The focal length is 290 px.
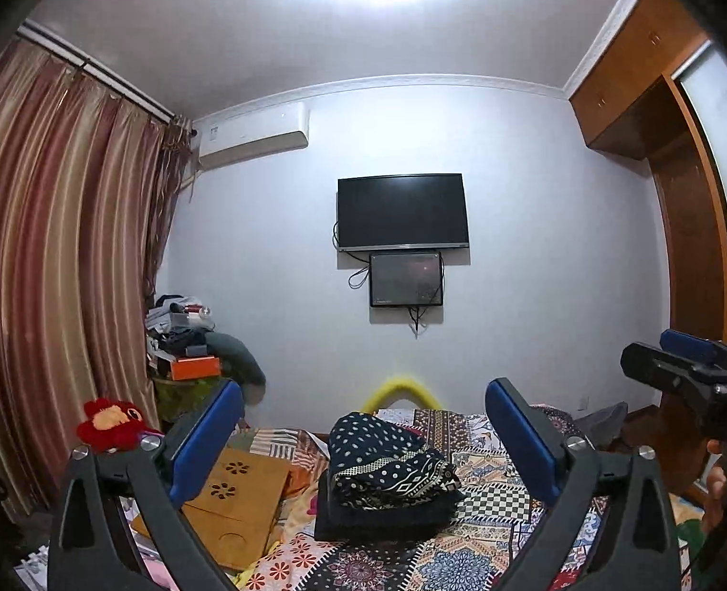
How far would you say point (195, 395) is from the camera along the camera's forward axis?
1283 millimetres

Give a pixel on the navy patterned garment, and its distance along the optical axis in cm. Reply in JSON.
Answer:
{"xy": [387, 460], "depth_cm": 43.8}

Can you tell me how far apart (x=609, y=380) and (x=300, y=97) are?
2879mm

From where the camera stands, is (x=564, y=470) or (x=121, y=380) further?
(x=121, y=380)

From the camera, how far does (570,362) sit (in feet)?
4.826

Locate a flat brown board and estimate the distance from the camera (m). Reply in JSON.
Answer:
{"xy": [239, 496], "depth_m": 0.606}

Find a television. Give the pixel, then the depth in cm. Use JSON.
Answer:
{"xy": [404, 212], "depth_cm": 153.7}

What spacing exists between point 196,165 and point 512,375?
2.567 meters

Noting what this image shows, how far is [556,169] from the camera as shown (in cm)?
147.3

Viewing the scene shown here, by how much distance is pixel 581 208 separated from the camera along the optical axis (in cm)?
145.4

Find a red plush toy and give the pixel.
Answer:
[110,422]

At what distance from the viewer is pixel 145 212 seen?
1471 millimetres

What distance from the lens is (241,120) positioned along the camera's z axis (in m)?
1.611

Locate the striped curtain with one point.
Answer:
(53, 276)

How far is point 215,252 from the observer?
5.752 feet

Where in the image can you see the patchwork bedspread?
[487, 558]

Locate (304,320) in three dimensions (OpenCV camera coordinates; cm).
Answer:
(-34.0, 14.3, 167.8)

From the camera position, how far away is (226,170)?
175.0cm

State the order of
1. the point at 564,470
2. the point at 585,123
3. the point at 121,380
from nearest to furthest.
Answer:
the point at 564,470
the point at 121,380
the point at 585,123

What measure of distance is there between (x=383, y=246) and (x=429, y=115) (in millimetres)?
929

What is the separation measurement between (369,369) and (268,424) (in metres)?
0.784

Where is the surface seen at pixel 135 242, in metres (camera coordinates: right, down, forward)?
(-1.390, -0.326, 1.375)

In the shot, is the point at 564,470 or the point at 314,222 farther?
the point at 314,222
